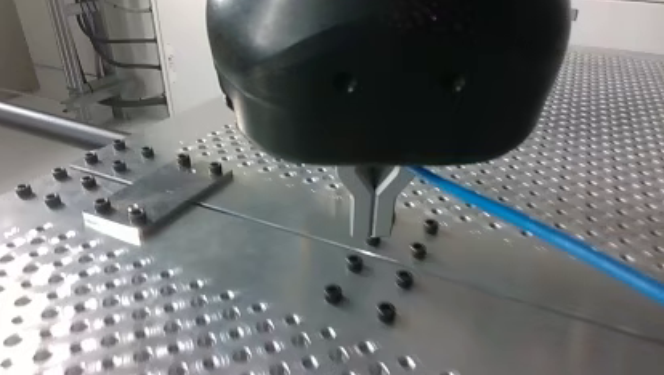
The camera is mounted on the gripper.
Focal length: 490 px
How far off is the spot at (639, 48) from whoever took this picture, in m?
Approx. 1.15 m

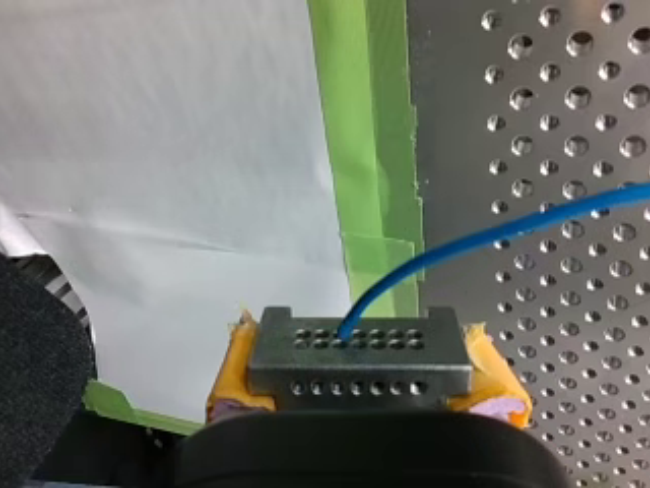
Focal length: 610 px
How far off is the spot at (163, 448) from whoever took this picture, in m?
Approx. 0.95 m

